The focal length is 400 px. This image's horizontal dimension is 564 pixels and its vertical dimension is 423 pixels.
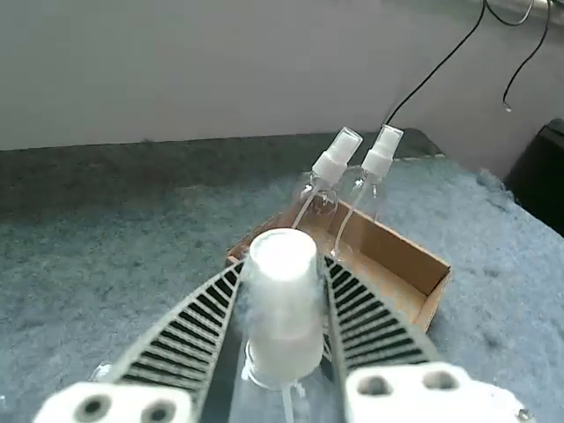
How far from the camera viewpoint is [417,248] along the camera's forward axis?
380 mm

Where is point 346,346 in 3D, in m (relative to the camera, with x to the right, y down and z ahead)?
(0.015, 0.031, 0.091)

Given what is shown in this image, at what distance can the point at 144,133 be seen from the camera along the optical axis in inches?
18.40

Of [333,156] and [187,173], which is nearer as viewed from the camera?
[333,156]

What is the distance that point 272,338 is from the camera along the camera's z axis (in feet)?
0.39

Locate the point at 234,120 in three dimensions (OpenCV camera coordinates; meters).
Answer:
(-0.062, -0.119, 0.523)

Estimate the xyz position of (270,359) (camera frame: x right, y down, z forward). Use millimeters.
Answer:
(-4, 46, 122)

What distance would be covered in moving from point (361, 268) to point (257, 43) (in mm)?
285

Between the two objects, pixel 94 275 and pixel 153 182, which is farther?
pixel 153 182

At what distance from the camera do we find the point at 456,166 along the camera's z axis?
0.66m

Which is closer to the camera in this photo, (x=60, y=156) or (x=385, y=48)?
(x=60, y=156)

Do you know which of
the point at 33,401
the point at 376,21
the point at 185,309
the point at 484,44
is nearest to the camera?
the point at 185,309

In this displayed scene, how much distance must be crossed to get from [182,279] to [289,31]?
323 millimetres

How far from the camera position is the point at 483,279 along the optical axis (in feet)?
1.43

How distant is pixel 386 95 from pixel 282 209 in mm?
315

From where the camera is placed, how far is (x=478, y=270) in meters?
0.45

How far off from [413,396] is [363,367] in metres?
0.01

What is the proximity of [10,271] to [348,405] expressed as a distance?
1.054 ft

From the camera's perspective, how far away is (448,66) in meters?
0.67

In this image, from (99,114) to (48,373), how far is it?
27.2 cm

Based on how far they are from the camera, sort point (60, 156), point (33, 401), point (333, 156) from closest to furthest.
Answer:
point (33, 401) → point (333, 156) → point (60, 156)

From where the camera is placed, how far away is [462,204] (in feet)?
1.85

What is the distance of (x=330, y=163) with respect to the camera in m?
0.30
